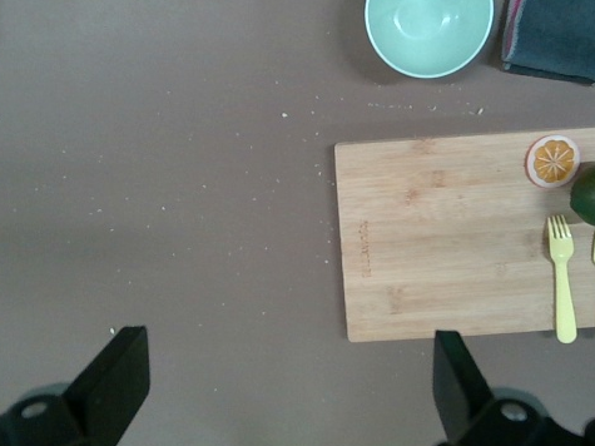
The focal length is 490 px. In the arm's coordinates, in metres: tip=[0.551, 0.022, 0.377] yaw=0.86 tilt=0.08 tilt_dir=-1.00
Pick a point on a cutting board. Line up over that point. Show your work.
Cutting board: pixel (442, 216)
Spot straight below the gripper: (322, 151)
Offset right in the picture ≈ 0.132 m
Offset up in the picture ≈ -0.069 m
Picture right, in the arm's axes = (cos(yaw), sin(yaw)) = (cos(0.86), sin(0.86)) = (0.652, 0.758)
Picture up, in the arm's axes = (-sin(yaw), cos(yaw)) = (-0.758, 0.652)
Move = offset right × picture right + offset up × picture up = 0.132 × (0.652, 0.758) + (-0.069) × (-0.758, 0.652) = (0.138, 0.055) m
New position = tip + move = (0.551, 0.022) + (0.138, 0.055) = (0.689, 0.077) m
Length of the move = √(0.138² + 0.055²) = 0.149 m
Lined up before the move (within 0.02 m)? 0.149 ≥ 0.02, so no
